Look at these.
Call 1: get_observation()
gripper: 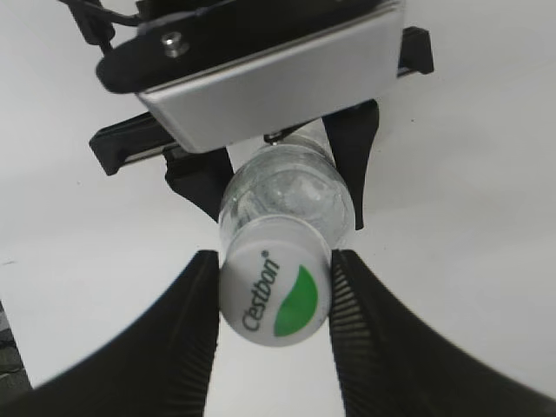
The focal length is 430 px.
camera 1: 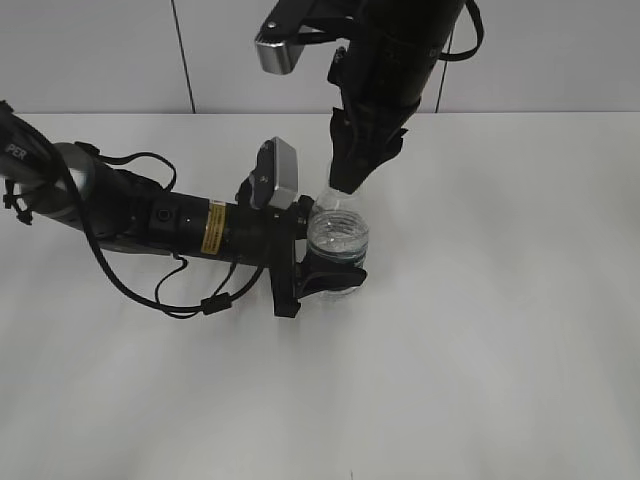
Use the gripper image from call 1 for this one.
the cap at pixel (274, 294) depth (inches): 4.6
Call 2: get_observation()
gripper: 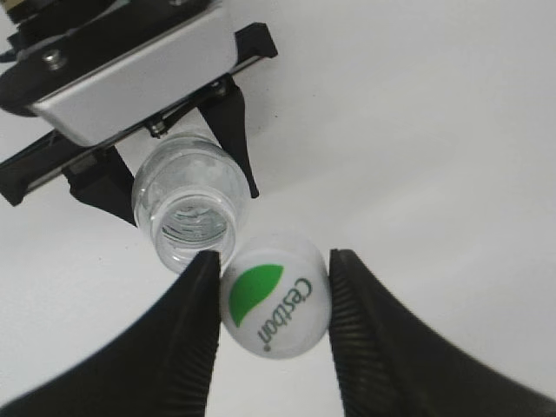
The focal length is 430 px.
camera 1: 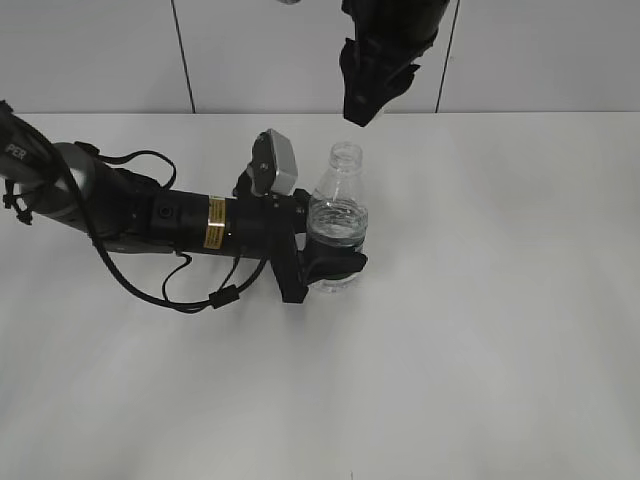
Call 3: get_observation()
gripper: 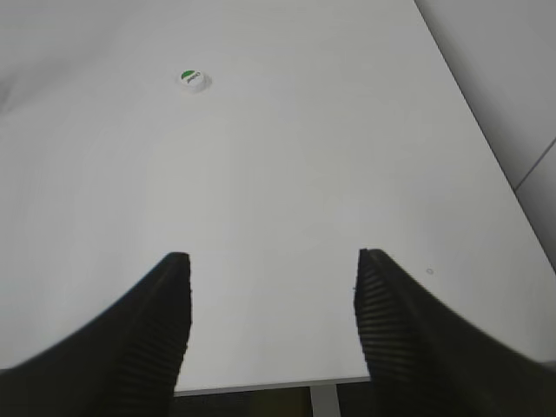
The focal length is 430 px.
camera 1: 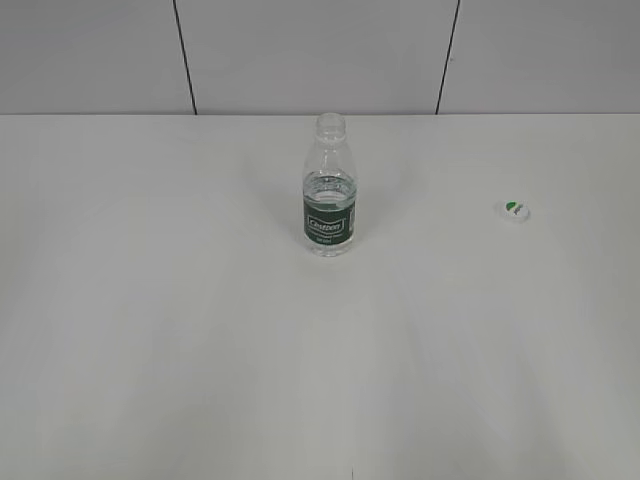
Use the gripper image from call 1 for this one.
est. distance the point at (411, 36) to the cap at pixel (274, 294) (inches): 5.3
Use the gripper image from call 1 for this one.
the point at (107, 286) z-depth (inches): 12.3
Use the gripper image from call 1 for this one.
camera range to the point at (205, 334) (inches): 3.9
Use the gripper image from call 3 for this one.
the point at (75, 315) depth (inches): 13.1
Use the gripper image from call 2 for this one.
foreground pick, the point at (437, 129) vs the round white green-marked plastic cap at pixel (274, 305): round white green-marked plastic cap at pixel (274, 305)
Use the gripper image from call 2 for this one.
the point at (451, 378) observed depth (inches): 2.5
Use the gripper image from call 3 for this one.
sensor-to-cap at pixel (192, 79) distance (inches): 20.1
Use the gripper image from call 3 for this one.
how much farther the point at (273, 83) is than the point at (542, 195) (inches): 3.9
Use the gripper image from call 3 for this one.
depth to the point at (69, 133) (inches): 18.6
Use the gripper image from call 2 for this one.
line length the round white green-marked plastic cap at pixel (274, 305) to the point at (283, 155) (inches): 9.6
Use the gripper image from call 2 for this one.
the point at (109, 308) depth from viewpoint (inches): 13.3
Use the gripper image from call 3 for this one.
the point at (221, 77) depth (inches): 20.6
